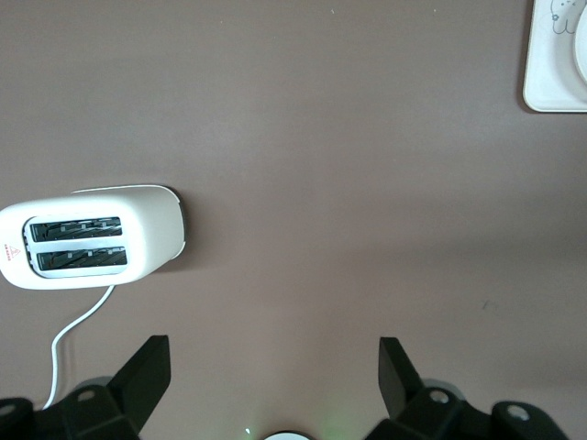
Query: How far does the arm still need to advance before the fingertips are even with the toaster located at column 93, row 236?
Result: 0.329 m.
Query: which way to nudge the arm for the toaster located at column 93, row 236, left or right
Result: Left.
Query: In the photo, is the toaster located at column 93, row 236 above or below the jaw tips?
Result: Above.
